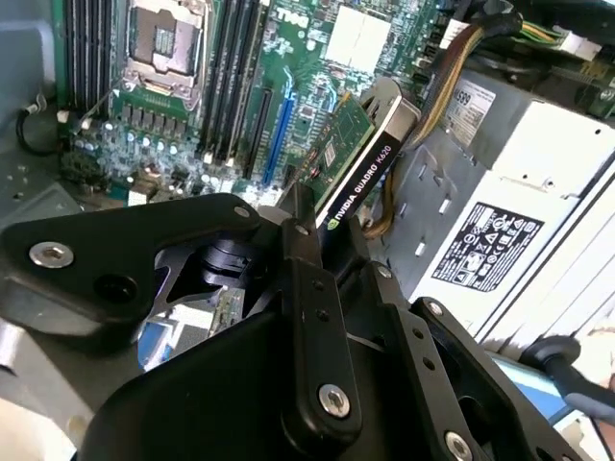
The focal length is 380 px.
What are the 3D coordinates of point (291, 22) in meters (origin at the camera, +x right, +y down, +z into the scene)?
(-0.012, -0.174, 0.316)

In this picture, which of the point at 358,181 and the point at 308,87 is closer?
the point at 358,181

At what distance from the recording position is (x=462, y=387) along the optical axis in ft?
0.315

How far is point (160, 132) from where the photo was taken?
1.200 feet

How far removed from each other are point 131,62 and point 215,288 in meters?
0.305

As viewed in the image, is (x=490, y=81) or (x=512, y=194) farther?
(x=490, y=81)

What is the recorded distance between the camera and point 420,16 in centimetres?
31.3

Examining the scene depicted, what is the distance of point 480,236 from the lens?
0.834ft

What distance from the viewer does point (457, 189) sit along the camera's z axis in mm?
259

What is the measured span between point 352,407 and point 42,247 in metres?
0.060

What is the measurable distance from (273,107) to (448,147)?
0.161m

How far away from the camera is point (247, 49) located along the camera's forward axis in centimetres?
32.5

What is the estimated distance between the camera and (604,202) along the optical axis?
0.427 meters

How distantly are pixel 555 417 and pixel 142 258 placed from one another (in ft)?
2.204

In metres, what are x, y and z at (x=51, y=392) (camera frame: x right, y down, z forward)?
(-0.041, 0.026, 0.061)

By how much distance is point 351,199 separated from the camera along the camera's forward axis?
0.133 metres

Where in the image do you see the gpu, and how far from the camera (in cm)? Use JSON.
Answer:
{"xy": [363, 178], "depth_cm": 13.0}

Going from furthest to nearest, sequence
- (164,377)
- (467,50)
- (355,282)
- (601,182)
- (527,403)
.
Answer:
1. (467,50)
2. (601,182)
3. (355,282)
4. (527,403)
5. (164,377)
